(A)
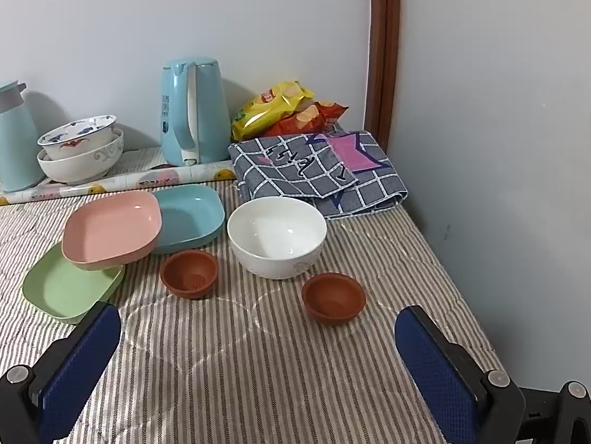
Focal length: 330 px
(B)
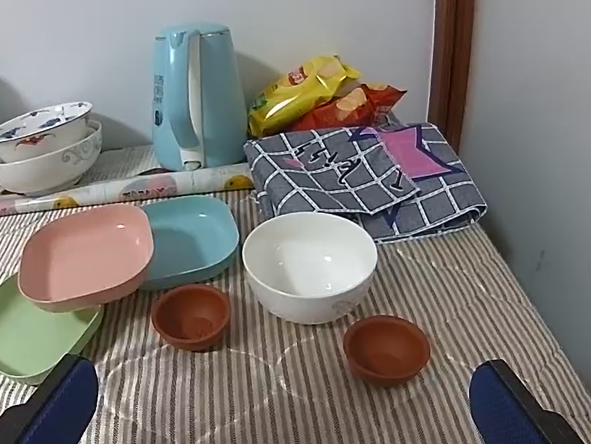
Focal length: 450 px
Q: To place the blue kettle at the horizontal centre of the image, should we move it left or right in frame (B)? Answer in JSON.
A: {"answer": "right"}
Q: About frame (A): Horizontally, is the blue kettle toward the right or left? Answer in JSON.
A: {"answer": "left"}
